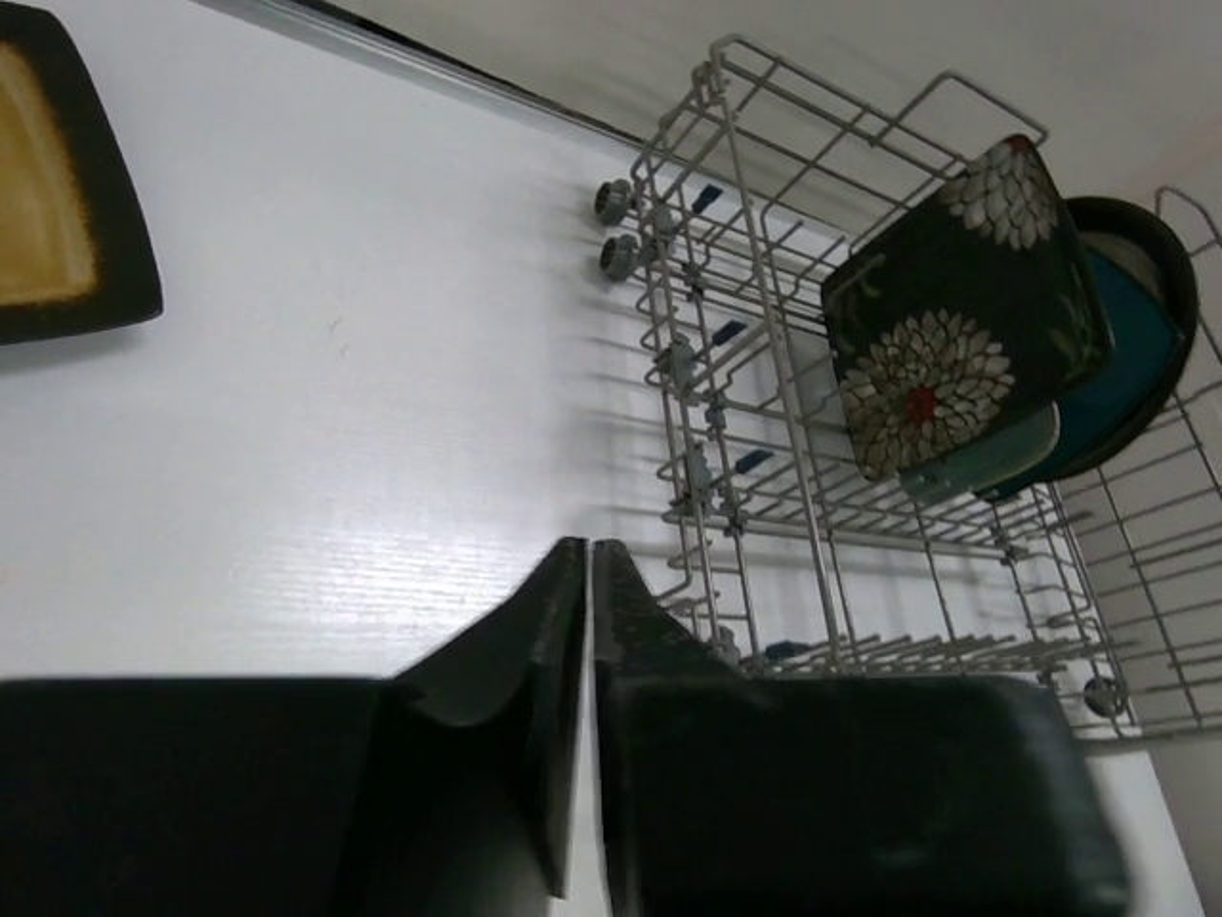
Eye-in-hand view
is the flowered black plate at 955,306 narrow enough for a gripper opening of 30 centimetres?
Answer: Yes
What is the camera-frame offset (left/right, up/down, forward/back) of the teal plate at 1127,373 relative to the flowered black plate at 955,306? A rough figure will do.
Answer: Right 11 centimetres, down 5 centimetres and back 2 centimetres
